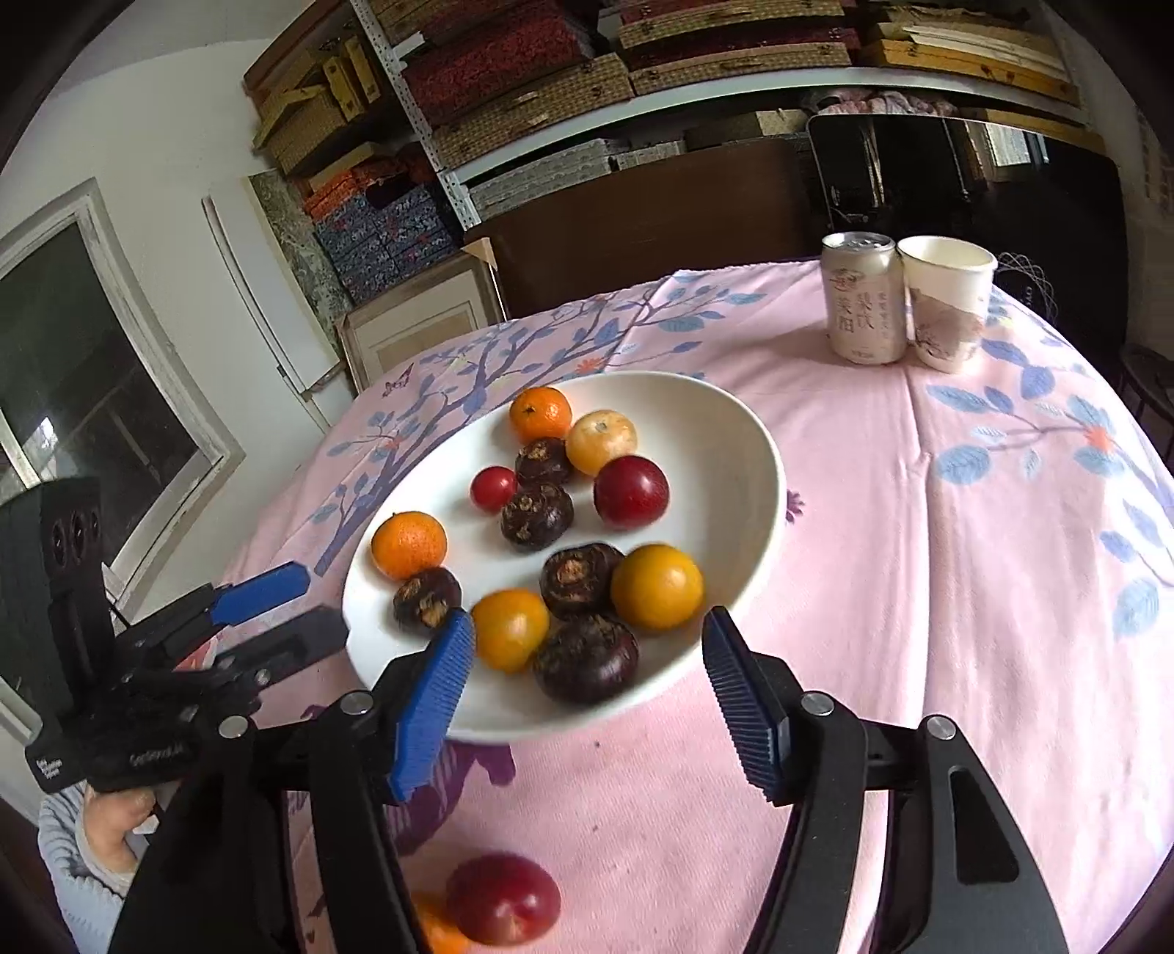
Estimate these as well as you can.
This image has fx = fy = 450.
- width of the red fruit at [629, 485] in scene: 3.8 centimeters
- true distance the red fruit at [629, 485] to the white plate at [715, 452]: 6.1 centimeters
